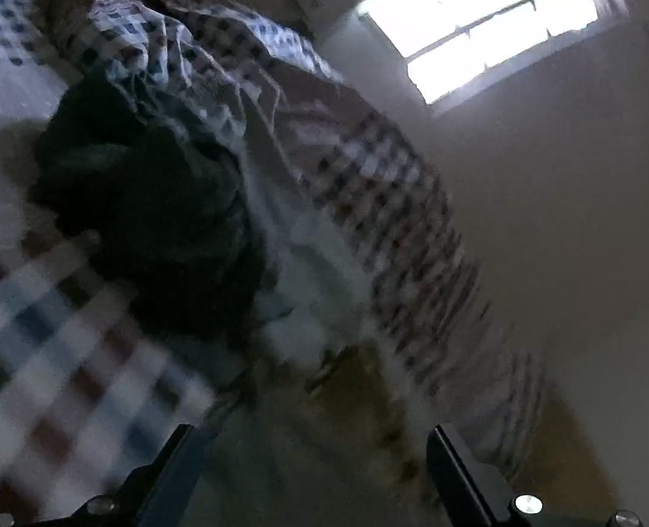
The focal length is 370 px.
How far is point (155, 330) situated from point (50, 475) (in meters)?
0.158

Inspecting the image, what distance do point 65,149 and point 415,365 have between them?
0.723m

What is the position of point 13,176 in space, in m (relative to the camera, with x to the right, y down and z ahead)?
(-0.243, -0.085, 0.215)

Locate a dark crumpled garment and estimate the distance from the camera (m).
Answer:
(151, 197), 0.259 m

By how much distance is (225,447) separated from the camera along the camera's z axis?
0.226 metres

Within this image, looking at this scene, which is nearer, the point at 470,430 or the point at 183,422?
the point at 183,422

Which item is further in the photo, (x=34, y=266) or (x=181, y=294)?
(x=181, y=294)

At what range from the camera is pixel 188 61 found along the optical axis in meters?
0.515

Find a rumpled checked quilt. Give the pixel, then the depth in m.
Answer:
(350, 168), 0.722 m

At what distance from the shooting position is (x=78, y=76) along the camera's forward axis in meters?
0.381

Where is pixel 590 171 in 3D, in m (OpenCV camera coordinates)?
(1.063, -0.429, 1.198)

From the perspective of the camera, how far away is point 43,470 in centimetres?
11.6

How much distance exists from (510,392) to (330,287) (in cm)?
63.6

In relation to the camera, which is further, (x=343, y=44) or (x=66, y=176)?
(x=343, y=44)

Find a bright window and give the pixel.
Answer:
(489, 23)

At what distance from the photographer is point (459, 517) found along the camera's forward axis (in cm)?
7.3

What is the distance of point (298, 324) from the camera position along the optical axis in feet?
1.391

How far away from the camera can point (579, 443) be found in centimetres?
100.4

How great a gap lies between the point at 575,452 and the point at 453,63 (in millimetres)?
1472

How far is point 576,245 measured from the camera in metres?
1.319
